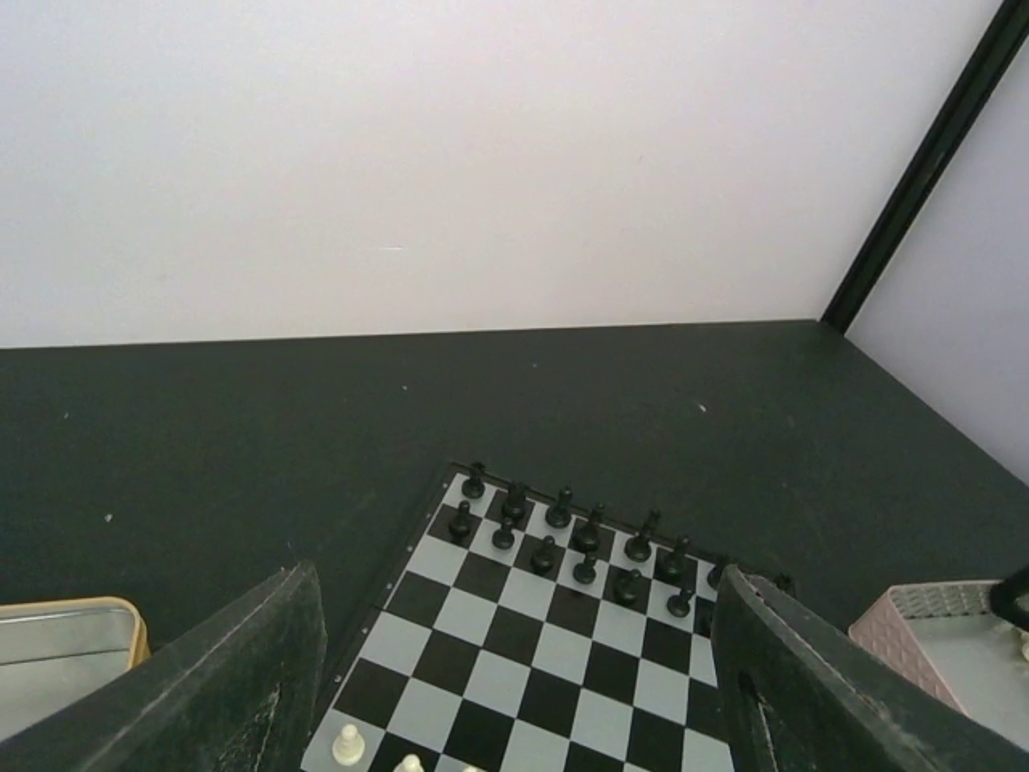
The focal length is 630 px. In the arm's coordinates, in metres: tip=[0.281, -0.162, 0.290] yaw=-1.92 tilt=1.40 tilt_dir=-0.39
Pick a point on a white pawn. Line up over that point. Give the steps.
White pawn: at (348, 747)
Spot straight below the gripper: below the image
Offset right in the image ≈ -0.033 m
Offset up in the image ≈ 0.090 m
Image right, in the arm's axes = (cos(yaw), sin(yaw)) = (cos(-1.92), sin(-1.92)) = (-0.342, -0.940)
Image up, in the arm's axes = (-sin(yaw), cos(yaw)) = (0.940, -0.342)
Move = offset right × image right + offset up × image up = -0.033 × (-0.342, -0.940) + 0.090 × (0.940, -0.342) = (0.096, 0.000) m
Target = tip + move = (0.281, -0.162) + (0.096, 0.000) = (0.377, -0.162) m
Length of the move = √(0.096² + 0.000²) = 0.096 m
Lined up before the move (within 0.02 m)? 0.096 ≥ 0.02, so no
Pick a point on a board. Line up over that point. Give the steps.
Board: at (491, 666)
Spot straight below the gripper: below the image
Offset right in the image ≈ 0.039 m
Offset up in the image ≈ 0.144 m
Image right, in the arm's axes = (cos(yaw), sin(yaw)) = (cos(-1.92), sin(-1.92)) = (-0.342, -0.940)
Image up, in the arm's axes = (-sin(yaw), cos(yaw)) = (0.940, -0.342)
Move = offset right × image right + offset up × image up = 0.039 × (-0.342, -0.940) + 0.144 × (0.940, -0.342) = (0.122, -0.086) m
Target = tip + move = (0.281, -0.162) + (0.122, -0.086) = (0.403, -0.248) m
Length of the move = √(0.122² + (-0.086)²) = 0.149 m
Lined up before the move (within 0.02 m)? 0.149 ≥ 0.02, so no
